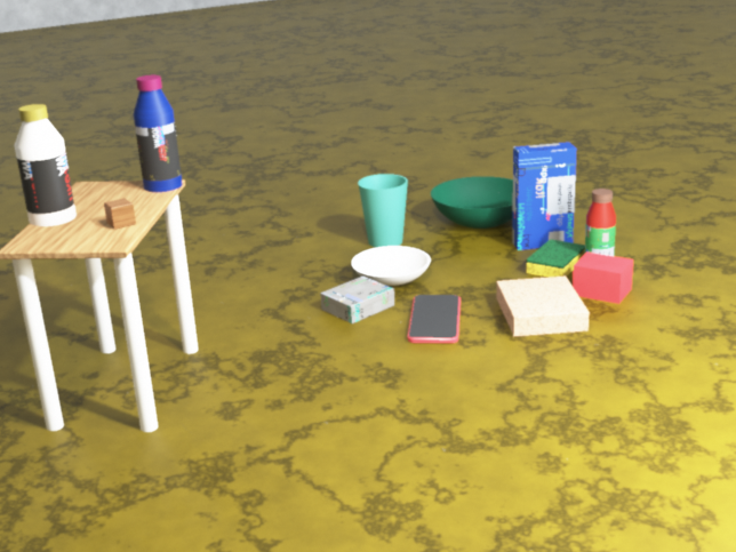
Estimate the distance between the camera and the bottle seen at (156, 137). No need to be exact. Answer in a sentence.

The distance from the camera to the bottle seen at (156, 137) is 1.2 m.

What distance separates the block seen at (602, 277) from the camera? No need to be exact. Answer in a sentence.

From where the picture was taken, the block seen at (602, 277) is about 1.5 m away.

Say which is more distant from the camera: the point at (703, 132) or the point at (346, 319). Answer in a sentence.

Ranking the point at (703, 132) and the point at (346, 319) by depth, the farther comes out as the point at (703, 132).

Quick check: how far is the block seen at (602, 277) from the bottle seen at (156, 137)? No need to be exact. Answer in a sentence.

The block seen at (602, 277) and the bottle seen at (156, 137) are 0.7 m apart.

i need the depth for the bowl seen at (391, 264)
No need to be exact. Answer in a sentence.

The camera is separated from the bowl seen at (391, 264) by 1.6 m.

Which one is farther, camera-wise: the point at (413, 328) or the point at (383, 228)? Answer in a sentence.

Ranking the point at (413, 328) and the point at (383, 228) by depth, the farther comes out as the point at (383, 228).

